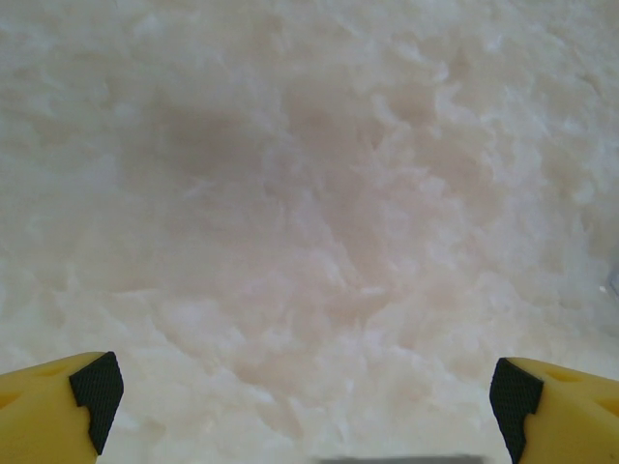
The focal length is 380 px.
Need to know if the spot at (x=37, y=327) is further from the camera than the spot at (x=279, y=42). Answer: No.
Estimate the distance that separates the spot at (x=152, y=112) and the spot at (x=37, y=327). Answer: About 12.6 cm.
In three-dimensional space, how far apart are the spot at (x=515, y=42) and the spot at (x=279, y=42)? Answer: About 19.9 cm.
I need to know: is the spot at (x=345, y=205) nearer the camera than the spot at (x=276, y=411) is? Answer: No.
For this image, determine the depth of the spot at (x=515, y=42). Answer: About 30.5 cm.
